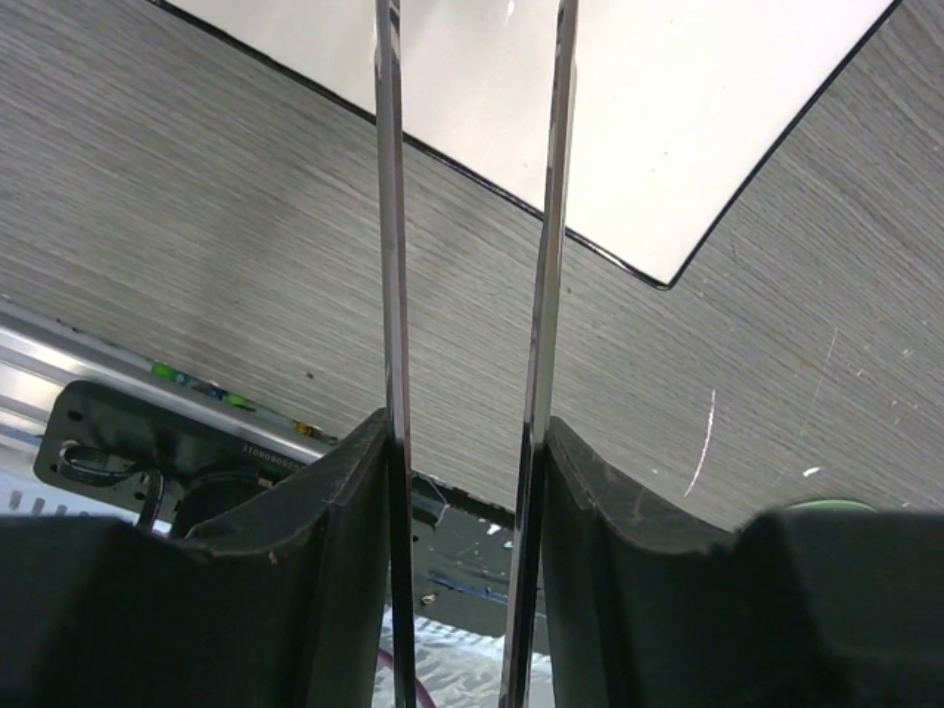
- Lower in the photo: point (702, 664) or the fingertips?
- point (702, 664)
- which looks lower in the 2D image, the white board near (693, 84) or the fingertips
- the fingertips
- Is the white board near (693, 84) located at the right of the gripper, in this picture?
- yes
